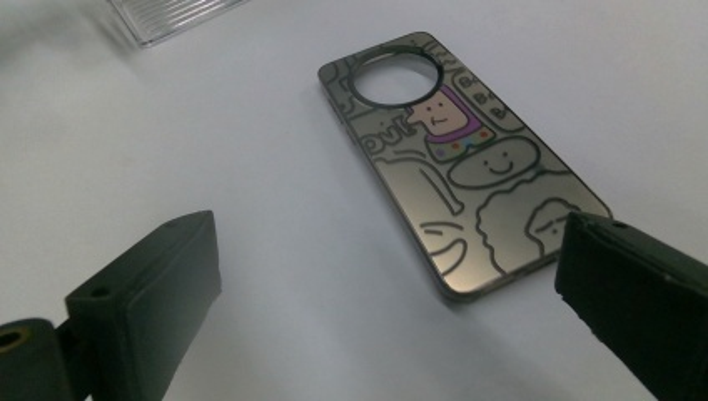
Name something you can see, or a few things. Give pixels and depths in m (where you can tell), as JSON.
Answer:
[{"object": "white table", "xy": [252, 167], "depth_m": 0.199}, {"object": "phone case", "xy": [463, 162], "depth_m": 0.170}, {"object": "clear bin", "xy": [171, 15]}]

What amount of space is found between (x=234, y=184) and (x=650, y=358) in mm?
178

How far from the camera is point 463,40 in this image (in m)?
0.24

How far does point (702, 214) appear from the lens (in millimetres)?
152

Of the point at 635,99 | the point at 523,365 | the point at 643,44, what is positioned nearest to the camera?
the point at 523,365

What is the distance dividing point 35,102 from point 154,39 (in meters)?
0.10

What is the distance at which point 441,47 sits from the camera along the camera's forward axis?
0.22 metres

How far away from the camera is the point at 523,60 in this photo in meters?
0.22

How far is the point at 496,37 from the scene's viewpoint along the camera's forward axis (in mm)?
236

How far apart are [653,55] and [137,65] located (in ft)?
1.12

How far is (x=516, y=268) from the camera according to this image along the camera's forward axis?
0.14 meters

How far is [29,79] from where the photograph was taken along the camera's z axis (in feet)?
0.91

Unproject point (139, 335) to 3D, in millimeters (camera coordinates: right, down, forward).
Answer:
(-36, 23, 61)

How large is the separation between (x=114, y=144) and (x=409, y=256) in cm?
19.4

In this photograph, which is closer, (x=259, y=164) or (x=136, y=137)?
(x=259, y=164)

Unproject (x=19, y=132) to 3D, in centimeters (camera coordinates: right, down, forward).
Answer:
(-22.5, -4.5, 24.3)

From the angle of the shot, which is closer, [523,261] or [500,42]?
[523,261]

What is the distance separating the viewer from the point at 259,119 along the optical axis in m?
0.22
